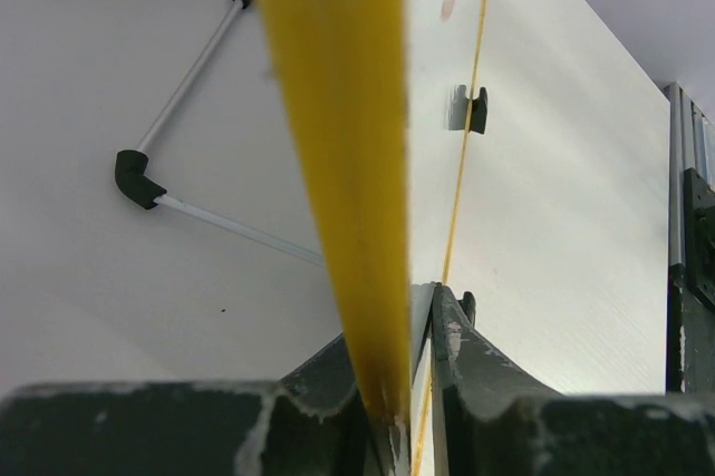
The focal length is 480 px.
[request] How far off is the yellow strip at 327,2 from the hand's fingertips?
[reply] It measures 11.3 cm.
